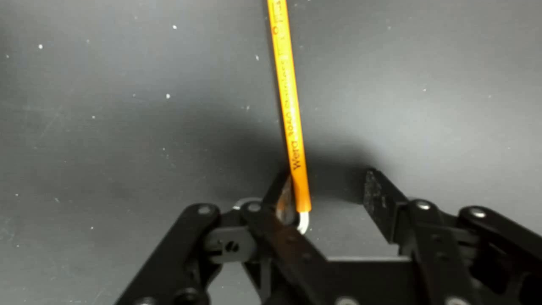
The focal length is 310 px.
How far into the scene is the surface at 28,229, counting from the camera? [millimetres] about 162 millimetres
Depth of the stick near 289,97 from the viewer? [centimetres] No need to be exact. about 15 centimetres
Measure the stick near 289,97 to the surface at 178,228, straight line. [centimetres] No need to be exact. about 8 centimetres
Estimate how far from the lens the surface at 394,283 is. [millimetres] about 87 millimetres
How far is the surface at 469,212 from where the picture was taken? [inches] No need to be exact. about 5 inches
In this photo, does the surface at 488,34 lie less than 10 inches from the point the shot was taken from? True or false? true
